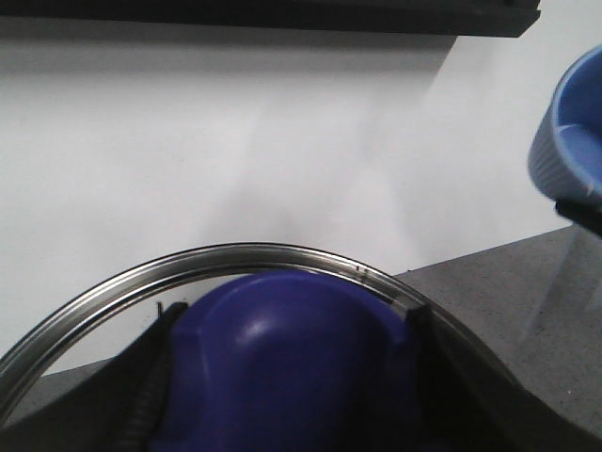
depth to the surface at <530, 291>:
59.0 centimetres
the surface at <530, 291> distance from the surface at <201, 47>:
49.3 centimetres
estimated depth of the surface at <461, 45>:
45.9 centimetres
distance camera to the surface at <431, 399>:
8.0 centimetres
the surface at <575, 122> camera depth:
23.6 centimetres
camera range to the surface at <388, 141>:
46.9 centimetres
